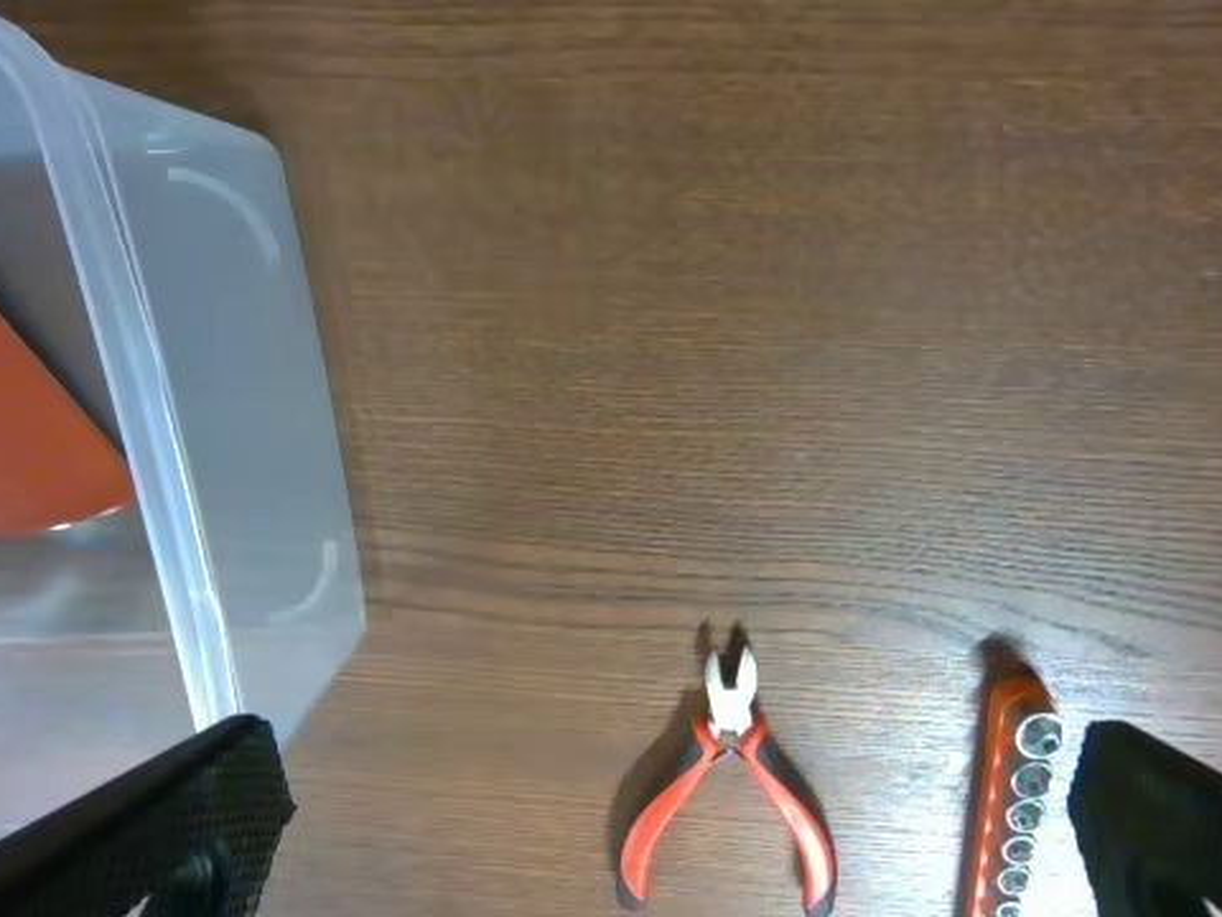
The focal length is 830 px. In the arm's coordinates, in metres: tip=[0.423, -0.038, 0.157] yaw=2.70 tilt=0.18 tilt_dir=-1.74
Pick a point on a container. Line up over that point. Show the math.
Container: at (62, 645)
Spot straight below the gripper: (700, 435)
Offset right in the picture ≈ -0.228 m
Offset up in the picture ≈ -0.082 m
Picture right, in the arm's axes = (cos(yaw), sin(yaw)) = (cos(2.70), sin(2.70)) = (-0.904, 0.427)
Picture up, in the arm's axes = (-sin(yaw), cos(yaw)) = (-0.427, -0.904)
Move = offset right * picture right + offset up * picture up = -0.228 * (-0.904, 0.427) + (-0.082) * (-0.427, -0.904) = (0.241, -0.023) m
New position = tip + move = (0.423, -0.038) + (0.241, -0.023) = (0.664, -0.061) m
Distance to move = sqrt(0.241^2 + (-0.023)^2) = 0.242 m
Lined up before the move (within 0.02 m)? 0.242 >= 0.02, so no
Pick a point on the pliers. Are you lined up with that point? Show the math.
Pliers: at (731, 727)
Spot straight below the gripper: (700, 435)
Offset right in the picture ≈ 0.012 m
Offset up in the picture ≈ -0.098 m
Picture right, in the arm's axes = (cos(yaw), sin(yaw)) = (cos(2.70), sin(2.70)) = (-0.904, 0.427)
Picture up, in the arm's axes = (-sin(yaw), cos(yaw)) = (-0.427, -0.904)
Move = offset right * picture right + offset up * picture up = 0.012 * (-0.904, 0.427) + (-0.098) * (-0.427, -0.904) = (0.031, 0.094) m
New position = tip + move = (0.423, -0.038) + (0.031, 0.094) = (0.454, 0.056) m
Distance to move = sqrt(0.031^2 + 0.094^2) = 0.099 m
Lined up (within 0.02 m)? 0.099 >= 0.02, so no
